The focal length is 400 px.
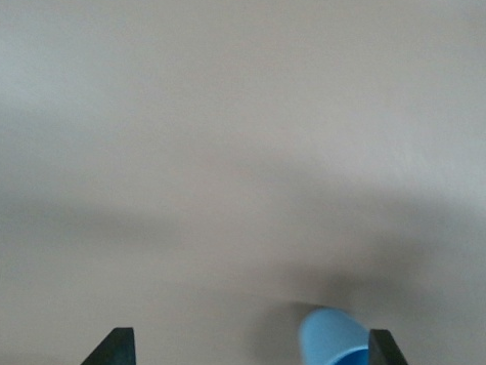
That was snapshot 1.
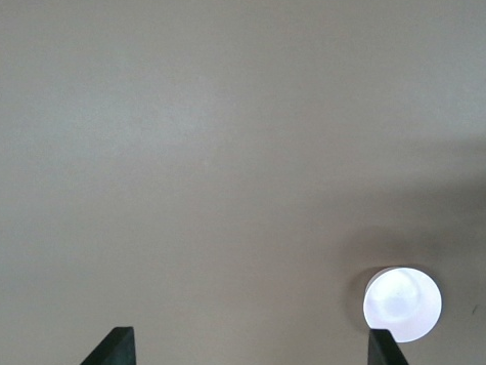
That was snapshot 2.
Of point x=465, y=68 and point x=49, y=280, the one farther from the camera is point x=49, y=280.
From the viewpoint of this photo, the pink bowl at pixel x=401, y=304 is 24in away.
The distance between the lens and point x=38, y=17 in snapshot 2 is 25in.
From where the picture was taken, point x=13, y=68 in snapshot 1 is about 14in away.
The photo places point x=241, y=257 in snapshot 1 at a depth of 15in.
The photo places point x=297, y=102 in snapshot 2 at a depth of 24in.
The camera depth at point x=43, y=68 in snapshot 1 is 14in.
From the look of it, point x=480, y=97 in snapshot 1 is 15in from the camera.
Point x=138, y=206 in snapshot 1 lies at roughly 14in from the camera.
